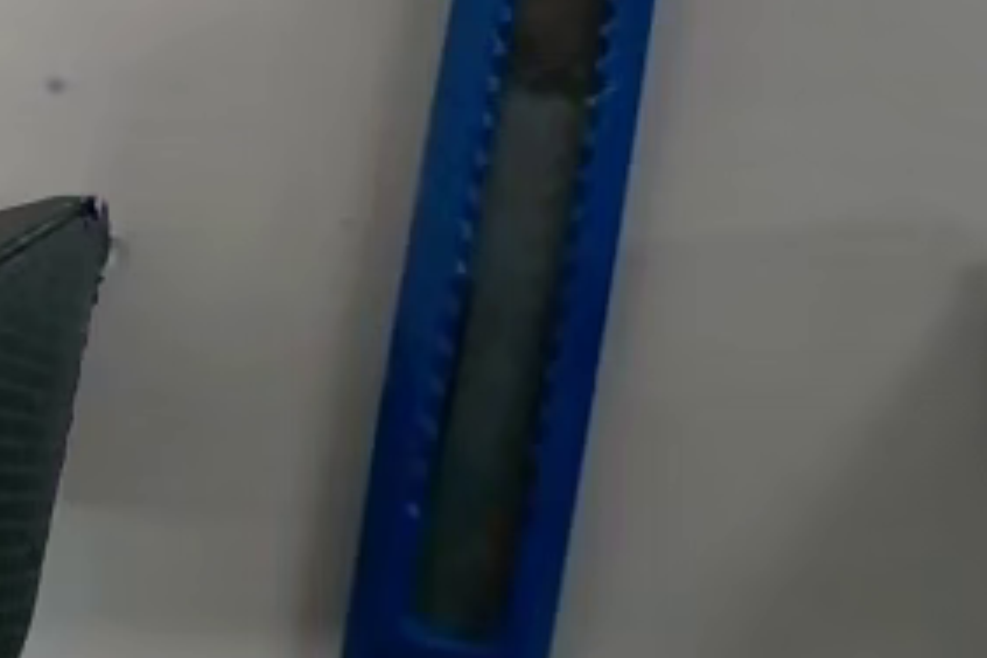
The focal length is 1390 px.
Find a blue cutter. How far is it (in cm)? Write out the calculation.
Location: (530, 131)
Opposite edges: (442, 72), (635, 104)
Size in the image = √((635 − 442)² + (104 − 72)²) = 196 px
Physical size ≈ 1.4 cm
Depth = focal length × physical size / size in the image = 1390 × 1.4 / 196 = 9.9 cm
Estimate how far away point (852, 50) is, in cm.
10.5
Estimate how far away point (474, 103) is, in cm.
9.8
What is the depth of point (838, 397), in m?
0.101
